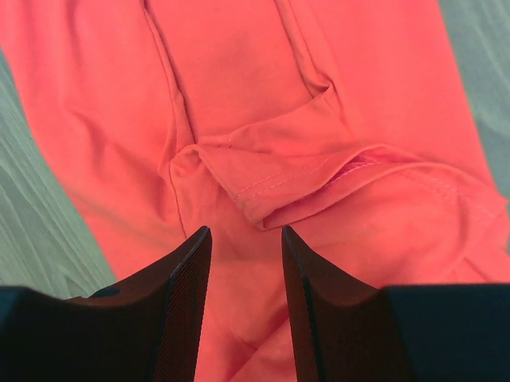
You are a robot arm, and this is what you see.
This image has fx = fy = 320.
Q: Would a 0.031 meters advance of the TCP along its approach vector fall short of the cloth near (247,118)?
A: Yes
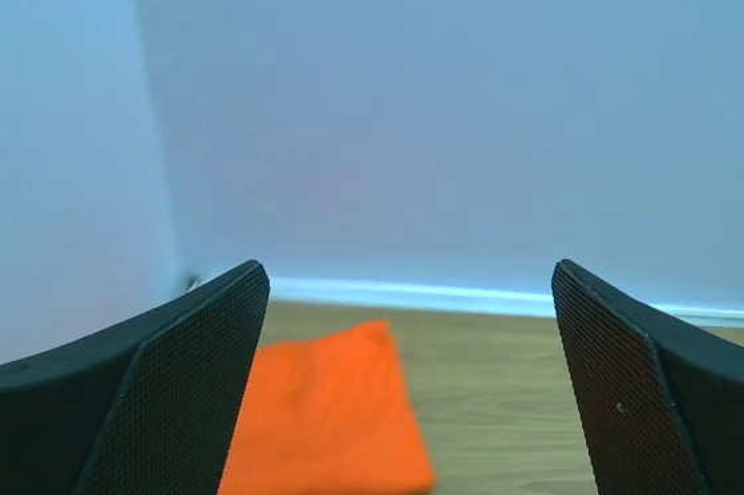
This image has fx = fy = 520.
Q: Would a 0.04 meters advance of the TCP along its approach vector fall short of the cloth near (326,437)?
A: Yes
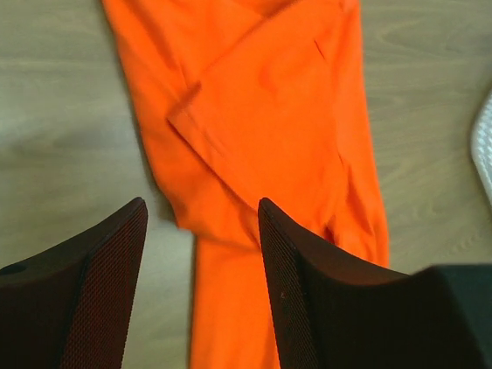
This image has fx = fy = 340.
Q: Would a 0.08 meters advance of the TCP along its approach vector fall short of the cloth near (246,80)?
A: Yes
